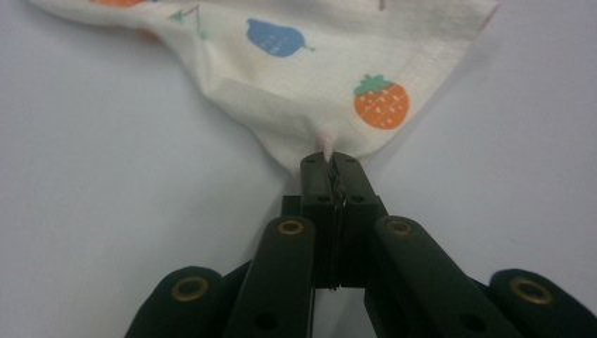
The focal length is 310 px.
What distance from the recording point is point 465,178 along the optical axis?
11.5 centimetres

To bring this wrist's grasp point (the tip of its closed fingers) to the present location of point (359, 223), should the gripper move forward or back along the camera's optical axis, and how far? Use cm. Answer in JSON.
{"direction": "back", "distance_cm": 3.5}

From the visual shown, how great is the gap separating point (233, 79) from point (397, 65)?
67 millimetres

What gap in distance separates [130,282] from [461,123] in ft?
0.461

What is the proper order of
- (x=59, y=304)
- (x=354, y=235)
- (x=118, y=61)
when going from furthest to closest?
1. (x=118, y=61)
2. (x=59, y=304)
3. (x=354, y=235)

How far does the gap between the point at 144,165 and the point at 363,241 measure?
9.7 cm

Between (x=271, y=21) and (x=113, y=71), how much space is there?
81mm

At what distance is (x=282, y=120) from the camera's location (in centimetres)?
11.1

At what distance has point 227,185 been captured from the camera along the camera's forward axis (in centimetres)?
12.0

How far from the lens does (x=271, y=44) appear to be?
0.137 metres

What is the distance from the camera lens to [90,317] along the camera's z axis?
103 millimetres

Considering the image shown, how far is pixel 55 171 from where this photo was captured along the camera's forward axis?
12.9 cm

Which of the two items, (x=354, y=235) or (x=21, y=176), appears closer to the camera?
(x=354, y=235)

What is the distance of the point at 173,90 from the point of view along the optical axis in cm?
14.1

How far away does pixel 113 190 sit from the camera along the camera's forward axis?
12.3cm

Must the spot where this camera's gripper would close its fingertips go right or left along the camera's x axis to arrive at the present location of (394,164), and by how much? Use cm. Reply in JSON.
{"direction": "right", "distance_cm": 2.7}

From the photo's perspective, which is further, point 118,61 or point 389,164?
point 118,61

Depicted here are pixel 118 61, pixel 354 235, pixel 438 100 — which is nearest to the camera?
pixel 354 235

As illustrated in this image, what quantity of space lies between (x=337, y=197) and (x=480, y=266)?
0.060 m

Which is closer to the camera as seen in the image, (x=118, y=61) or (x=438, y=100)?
(x=438, y=100)

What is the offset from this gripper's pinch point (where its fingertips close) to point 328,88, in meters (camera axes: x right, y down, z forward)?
(0.002, -0.034, 0.010)

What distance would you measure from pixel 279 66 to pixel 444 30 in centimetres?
7.2

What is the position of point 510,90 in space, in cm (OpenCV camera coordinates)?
(9.1, -3.4, 13.0)

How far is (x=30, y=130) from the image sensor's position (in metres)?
0.139

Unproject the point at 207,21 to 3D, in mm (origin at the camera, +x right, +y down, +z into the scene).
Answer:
(-44, -71, 147)

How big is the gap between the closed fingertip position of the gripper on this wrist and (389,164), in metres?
0.025

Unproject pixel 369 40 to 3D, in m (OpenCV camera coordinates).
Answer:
(0.031, -0.057, 0.133)
